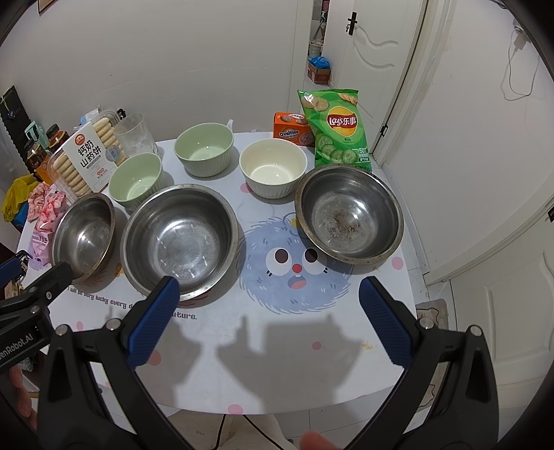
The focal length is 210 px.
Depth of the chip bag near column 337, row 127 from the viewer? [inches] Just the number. 13.8
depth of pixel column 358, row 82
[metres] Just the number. 1.316
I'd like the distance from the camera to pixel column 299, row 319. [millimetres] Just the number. 270
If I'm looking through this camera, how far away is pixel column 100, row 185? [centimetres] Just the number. 36.7
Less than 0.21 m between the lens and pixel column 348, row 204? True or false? false
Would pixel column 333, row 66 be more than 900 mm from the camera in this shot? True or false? true
